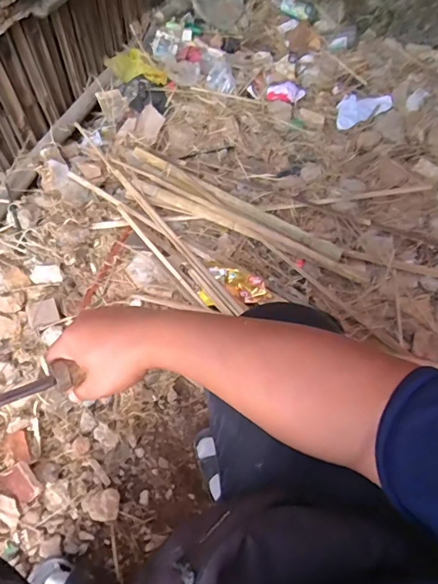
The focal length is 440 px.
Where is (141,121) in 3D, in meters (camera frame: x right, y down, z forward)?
(-0.205, -0.453, 1.140)

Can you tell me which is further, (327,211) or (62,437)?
(327,211)

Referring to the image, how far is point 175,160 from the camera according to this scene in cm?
106.9

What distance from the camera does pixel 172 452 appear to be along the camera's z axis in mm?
809

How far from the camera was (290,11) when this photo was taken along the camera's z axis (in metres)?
1.408

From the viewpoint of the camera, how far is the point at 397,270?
95.7 centimetres

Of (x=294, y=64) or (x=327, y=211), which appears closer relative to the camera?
(x=327, y=211)

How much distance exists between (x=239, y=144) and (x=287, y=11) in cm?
62.3

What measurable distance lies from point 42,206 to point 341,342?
828mm

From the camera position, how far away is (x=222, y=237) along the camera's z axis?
3.291 ft

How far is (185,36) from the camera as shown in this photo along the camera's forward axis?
135.7cm

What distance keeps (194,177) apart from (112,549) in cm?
75.9

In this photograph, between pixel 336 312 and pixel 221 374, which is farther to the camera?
pixel 336 312

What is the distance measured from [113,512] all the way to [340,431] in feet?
1.683

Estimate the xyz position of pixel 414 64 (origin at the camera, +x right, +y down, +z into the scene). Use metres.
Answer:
(0.626, -0.729, 1.383)

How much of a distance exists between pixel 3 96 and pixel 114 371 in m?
0.787

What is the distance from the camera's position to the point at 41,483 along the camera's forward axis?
0.730m

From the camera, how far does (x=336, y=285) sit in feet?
3.170

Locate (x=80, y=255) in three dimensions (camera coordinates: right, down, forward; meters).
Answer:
(-0.300, -0.081, 0.946)

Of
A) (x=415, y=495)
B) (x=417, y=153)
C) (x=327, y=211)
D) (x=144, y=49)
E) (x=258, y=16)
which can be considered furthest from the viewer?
(x=258, y=16)

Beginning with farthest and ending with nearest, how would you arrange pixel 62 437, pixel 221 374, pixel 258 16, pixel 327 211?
pixel 258 16, pixel 327 211, pixel 62 437, pixel 221 374

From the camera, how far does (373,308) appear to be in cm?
94.2

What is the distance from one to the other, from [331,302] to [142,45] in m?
0.981
